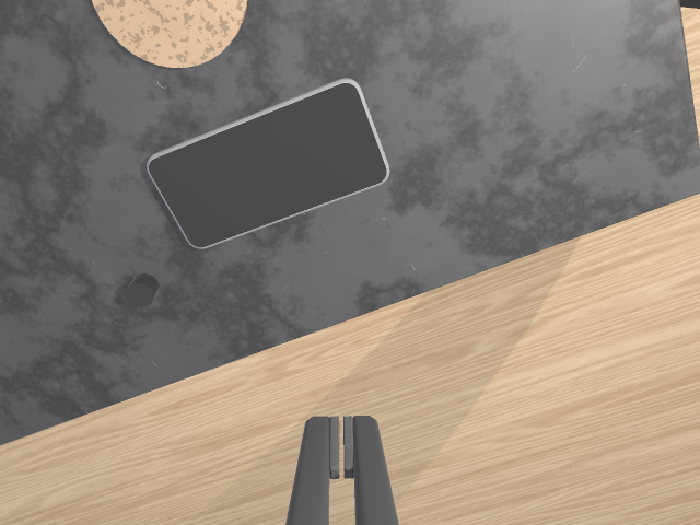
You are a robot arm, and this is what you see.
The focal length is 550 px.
Operator: How far ahead, along the approach direction, is the cap at pixel (142, 290) from the gripper fingers?
Robot: ~238 mm.
Operator: Please report the distance between the fingertips and the phone.
Robot: ~248 mm.
Operator: Sideways distance, fingertips to the cap at pixel (142, 290)?
Robot: Left by 143 mm.
Operator: I need the offset from my fingertips to the spot at pixel (397, 77) along my own left/right, up/down and forward/back axes.
Robot: Right by 37 mm; up by 44 mm; forward by 252 mm.
Operator: Compute the lateral displacement of the spot at pixel (98, 306) from the center of the fingertips.
Robot: Left by 186 mm.
Operator: can u tell if the spot at pixel (116, 242) is left or right of gripper
Robot: Left.
